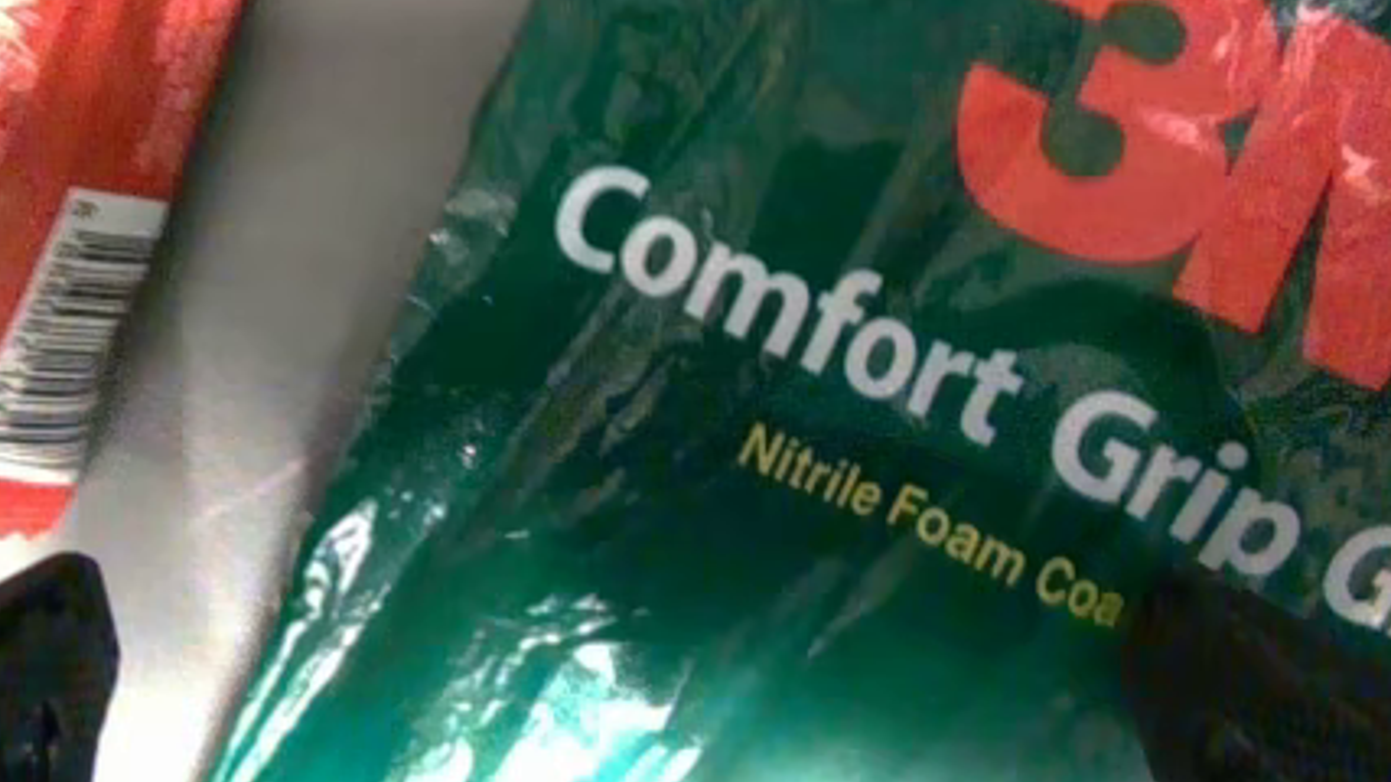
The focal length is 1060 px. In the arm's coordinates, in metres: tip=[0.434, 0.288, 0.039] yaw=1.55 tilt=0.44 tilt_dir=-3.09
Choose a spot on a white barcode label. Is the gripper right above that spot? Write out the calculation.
White barcode label: at (24, 431)
Going straight down, the gripper lands at: (599, 599)
Error right in the picture ≈ -0.057 m
Error up in the picture ≈ 0.014 m
Picture right, in the arm's axes = (cos(yaw), sin(yaw)) = (cos(1.55), sin(1.55)) = (0.021, 1.000)
Picture up, in the arm's axes = (-sin(yaw), cos(yaw)) = (-1.000, 0.021)
Move = error right * picture right + error up * picture up = -0.057 * (0.021, 1.000) + 0.014 * (-1.000, 0.021) = (-0.015, -0.057) m
Goal = tip + move = (0.434, 0.288) + (-0.015, -0.057) = (0.419, 0.231) m
Distance to move = sqrt((-0.015)^2 + (-0.057)^2) = 0.059 m
Lined up (within 0.02 m)? 0.059 >= 0.02, so no
